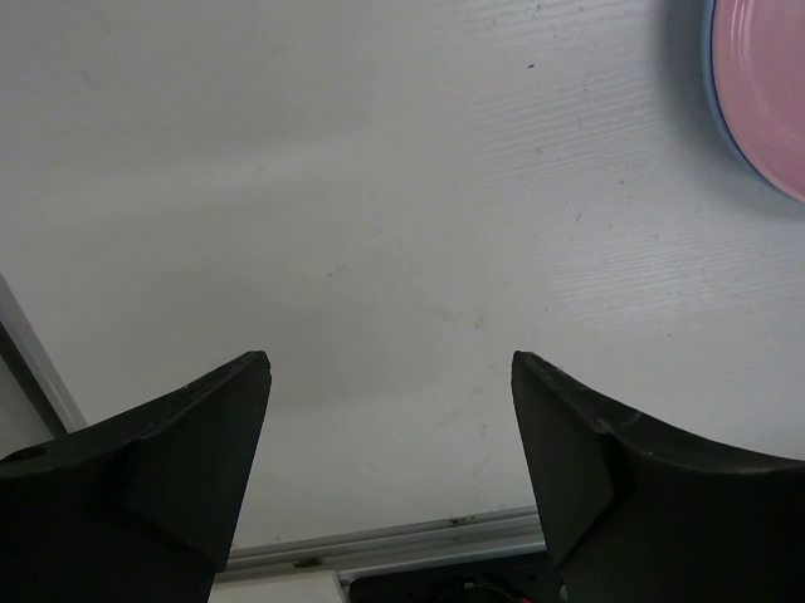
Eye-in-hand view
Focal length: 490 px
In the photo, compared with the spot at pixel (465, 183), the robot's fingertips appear lower.
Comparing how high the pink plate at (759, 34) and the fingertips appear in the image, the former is higher.
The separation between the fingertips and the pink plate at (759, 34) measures 0.24 m.
